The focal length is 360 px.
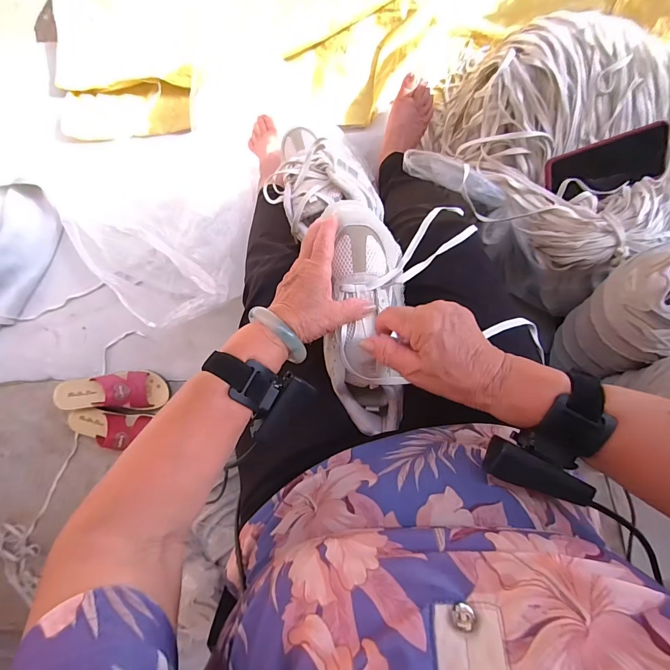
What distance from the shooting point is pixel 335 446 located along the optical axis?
0.382 meters

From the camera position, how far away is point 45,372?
834 mm

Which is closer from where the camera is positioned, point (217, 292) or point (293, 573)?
point (293, 573)

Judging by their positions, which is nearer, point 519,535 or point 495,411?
point 519,535

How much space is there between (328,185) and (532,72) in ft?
1.131

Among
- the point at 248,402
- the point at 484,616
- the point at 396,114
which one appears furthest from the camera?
the point at 396,114

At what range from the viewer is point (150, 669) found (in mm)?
175

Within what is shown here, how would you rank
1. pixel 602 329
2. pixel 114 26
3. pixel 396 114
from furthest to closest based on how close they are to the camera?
pixel 114 26, pixel 396 114, pixel 602 329

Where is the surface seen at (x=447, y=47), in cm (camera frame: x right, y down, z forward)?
(23.6, -60.2, 77.4)

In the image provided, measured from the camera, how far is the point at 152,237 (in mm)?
745

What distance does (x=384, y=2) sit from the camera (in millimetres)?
772

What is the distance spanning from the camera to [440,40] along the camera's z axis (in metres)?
0.761

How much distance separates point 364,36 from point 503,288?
0.618m

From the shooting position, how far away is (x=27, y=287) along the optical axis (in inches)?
32.53

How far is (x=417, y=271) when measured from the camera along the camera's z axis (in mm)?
387

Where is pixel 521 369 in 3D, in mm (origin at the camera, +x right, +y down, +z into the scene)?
(136, 25, 260)

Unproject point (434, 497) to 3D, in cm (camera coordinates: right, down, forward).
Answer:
(7.7, 12.5, 27.2)

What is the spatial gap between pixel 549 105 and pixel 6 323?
1.156 metres

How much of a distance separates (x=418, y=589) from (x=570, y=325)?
1.823ft

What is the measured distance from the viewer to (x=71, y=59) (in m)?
0.812

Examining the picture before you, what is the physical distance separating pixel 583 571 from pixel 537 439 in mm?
97

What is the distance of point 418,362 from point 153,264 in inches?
26.28

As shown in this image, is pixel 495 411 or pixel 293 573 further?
pixel 495 411
